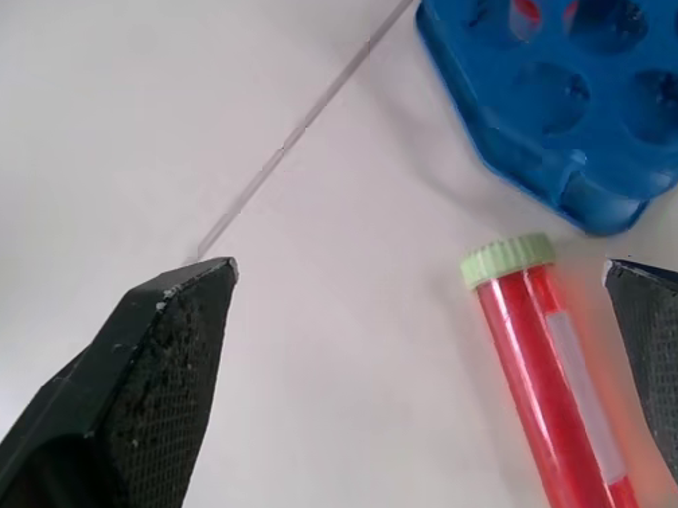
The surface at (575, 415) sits 173mm from the camera.
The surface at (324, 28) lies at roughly 255mm from the camera.
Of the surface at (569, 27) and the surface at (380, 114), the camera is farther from the surface at (380, 114).
